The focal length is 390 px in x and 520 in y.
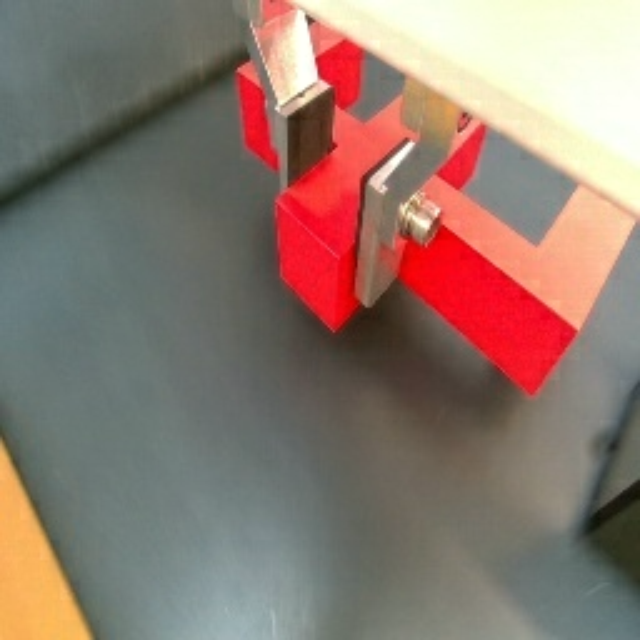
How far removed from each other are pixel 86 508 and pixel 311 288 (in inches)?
3.95

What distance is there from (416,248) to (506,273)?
0.112 feet

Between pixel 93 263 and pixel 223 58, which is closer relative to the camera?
pixel 93 263

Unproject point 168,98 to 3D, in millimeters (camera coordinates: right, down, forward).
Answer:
(-97, -113, 261)

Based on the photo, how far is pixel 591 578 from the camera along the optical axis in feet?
0.401

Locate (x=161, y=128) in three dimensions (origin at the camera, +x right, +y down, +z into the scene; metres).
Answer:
(-0.095, -0.092, 0.245)

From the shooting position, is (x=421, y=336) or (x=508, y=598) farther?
(x=421, y=336)

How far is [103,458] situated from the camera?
143mm

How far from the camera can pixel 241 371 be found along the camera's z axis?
16.0 centimetres

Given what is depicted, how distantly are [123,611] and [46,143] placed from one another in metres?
0.192

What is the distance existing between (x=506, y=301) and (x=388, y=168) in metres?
0.055

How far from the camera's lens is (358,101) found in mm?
254

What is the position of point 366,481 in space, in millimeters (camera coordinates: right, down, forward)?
(19, 42, 138)

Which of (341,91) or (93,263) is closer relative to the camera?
(93,263)

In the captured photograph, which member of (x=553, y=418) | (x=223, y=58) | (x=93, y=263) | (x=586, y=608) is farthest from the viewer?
(x=223, y=58)

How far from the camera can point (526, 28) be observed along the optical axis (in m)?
0.061

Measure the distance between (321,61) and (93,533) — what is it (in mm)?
191

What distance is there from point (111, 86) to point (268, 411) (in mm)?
186

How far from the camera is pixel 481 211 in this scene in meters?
0.147

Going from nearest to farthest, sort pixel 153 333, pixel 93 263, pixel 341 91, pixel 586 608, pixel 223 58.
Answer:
1. pixel 586 608
2. pixel 153 333
3. pixel 93 263
4. pixel 341 91
5. pixel 223 58

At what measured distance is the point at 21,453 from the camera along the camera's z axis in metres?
0.145

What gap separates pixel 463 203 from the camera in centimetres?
14.9

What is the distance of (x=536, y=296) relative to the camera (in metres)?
0.128
